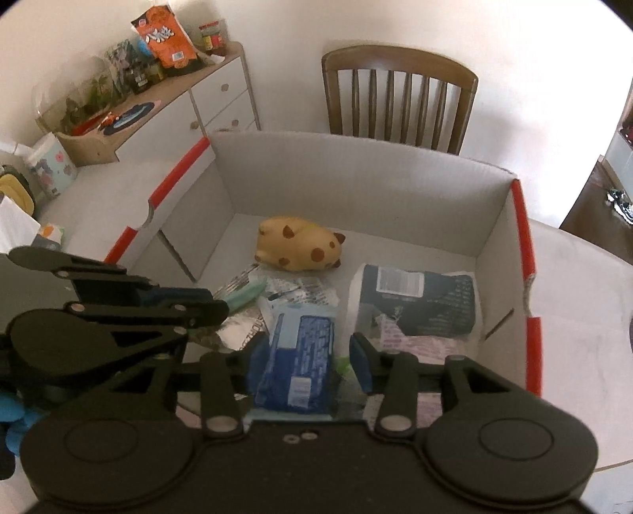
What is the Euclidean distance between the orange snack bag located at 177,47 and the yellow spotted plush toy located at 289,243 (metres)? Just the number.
0.809
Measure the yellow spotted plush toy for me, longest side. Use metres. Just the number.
0.073
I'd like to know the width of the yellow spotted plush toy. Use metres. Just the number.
0.045
